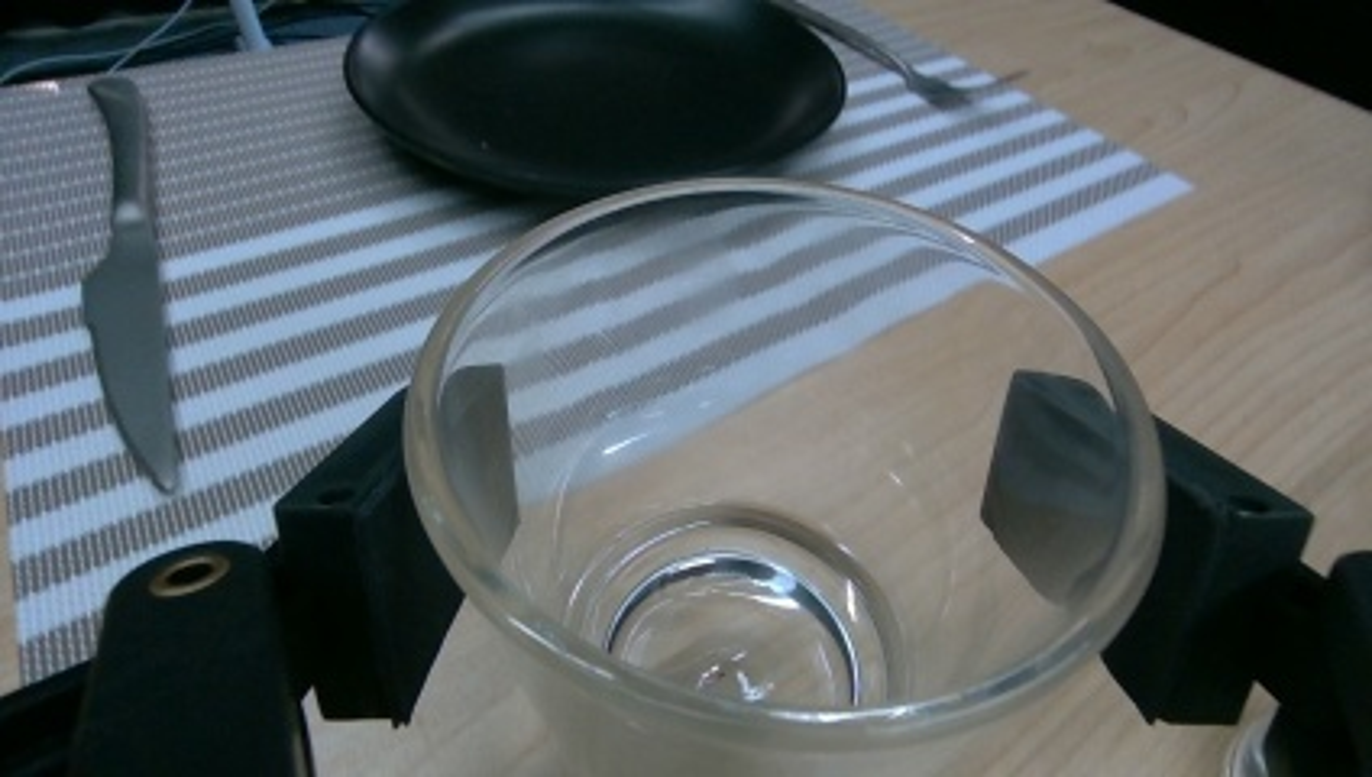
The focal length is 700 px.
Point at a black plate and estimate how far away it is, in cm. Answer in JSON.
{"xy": [584, 98], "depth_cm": 31.9}
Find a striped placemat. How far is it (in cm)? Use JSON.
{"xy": [325, 237], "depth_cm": 25.0}
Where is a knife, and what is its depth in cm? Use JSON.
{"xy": [121, 286], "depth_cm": 22.2}
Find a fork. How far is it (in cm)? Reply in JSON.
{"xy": [946, 95], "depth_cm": 36.5}
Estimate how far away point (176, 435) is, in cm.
19.0
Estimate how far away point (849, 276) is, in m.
0.114
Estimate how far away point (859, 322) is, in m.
0.119
